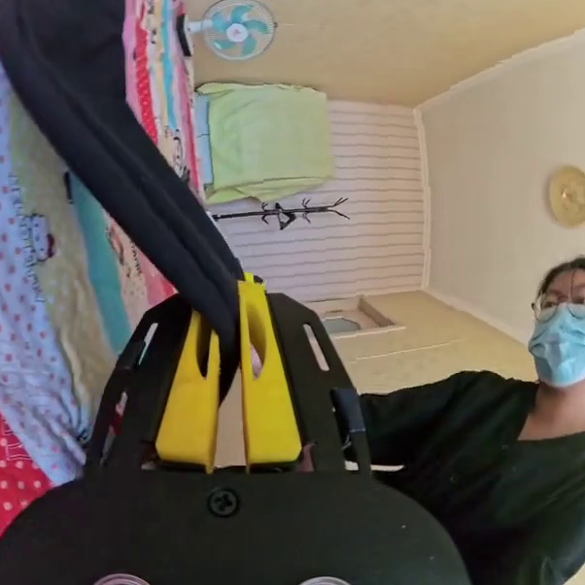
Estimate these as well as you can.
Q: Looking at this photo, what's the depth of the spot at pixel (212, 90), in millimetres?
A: ~1704 millimetres
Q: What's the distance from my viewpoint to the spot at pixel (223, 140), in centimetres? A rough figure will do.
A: ~186 centimetres
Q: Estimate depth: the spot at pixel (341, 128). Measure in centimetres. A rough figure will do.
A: ~237 centimetres
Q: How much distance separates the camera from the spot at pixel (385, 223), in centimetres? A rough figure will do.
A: ~277 centimetres
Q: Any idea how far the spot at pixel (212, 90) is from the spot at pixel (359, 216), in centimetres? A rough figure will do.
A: ~176 centimetres
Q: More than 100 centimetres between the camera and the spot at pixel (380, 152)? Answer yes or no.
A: Yes
